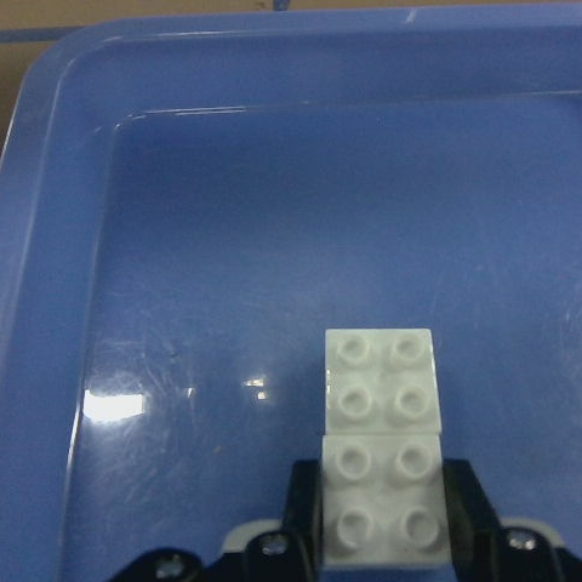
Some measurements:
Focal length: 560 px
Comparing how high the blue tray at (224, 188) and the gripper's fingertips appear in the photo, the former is higher.
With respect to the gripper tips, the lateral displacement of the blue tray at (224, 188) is 6 cm left.
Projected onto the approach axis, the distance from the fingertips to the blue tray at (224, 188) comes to 8 cm.
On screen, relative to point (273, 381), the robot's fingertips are lower.
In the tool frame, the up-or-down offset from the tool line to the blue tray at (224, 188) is 9 cm up.
